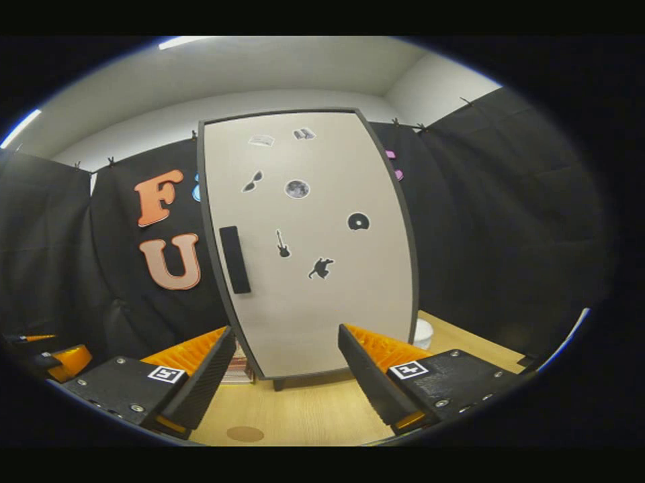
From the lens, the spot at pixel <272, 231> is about 33 cm away.
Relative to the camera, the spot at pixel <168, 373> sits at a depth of 5 cm.
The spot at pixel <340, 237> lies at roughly 35 cm from the camera.
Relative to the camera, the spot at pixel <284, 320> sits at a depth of 34 cm.
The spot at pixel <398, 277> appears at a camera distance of 36 cm.
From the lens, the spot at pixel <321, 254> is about 35 cm away.
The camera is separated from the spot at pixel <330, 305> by 35 cm.
